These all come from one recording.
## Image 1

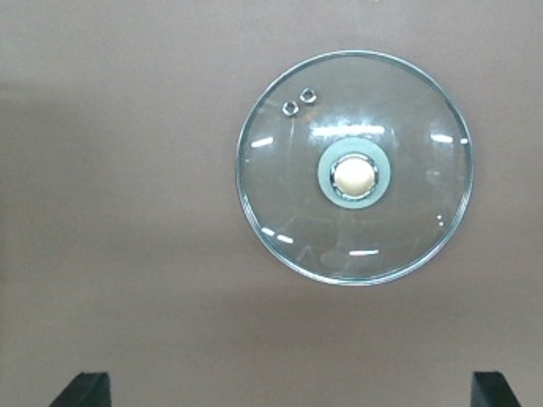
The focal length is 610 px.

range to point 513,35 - 586 mm
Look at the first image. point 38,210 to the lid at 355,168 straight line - 333 mm
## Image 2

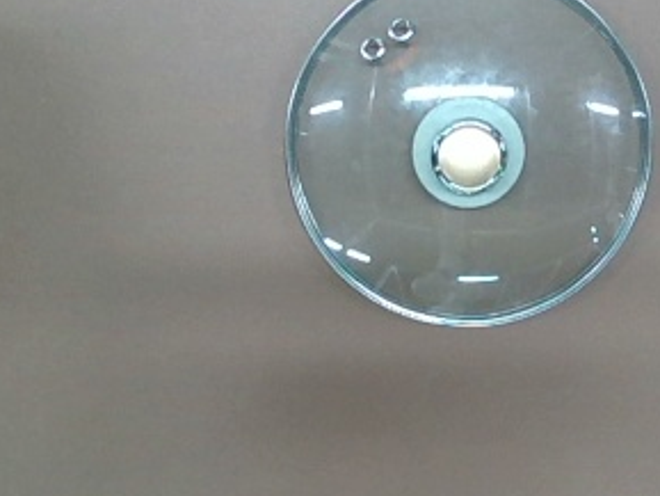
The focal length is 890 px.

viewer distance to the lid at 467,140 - 562 mm
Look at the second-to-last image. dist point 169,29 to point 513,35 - 348 mm
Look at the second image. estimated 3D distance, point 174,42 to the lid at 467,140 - 203 mm
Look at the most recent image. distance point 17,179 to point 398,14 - 279 mm
